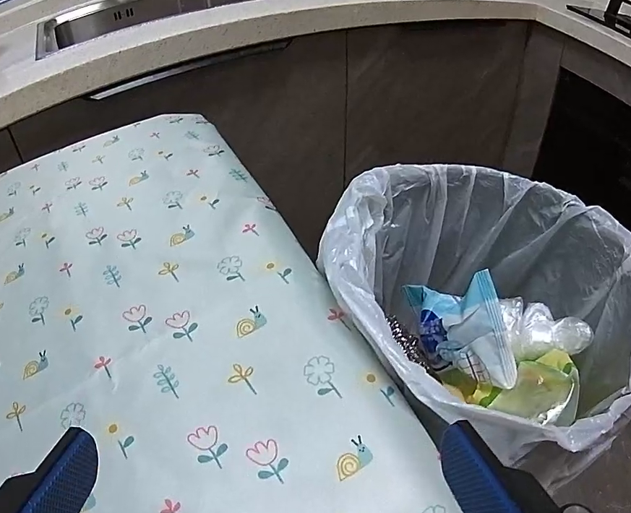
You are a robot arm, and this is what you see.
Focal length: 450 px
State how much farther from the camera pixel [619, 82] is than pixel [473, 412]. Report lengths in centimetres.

50.9

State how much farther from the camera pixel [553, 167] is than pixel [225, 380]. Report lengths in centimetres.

73.8

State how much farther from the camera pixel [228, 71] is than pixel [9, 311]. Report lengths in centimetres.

31.9

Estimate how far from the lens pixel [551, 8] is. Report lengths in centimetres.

76.6

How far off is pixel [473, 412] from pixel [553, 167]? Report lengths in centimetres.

96.9

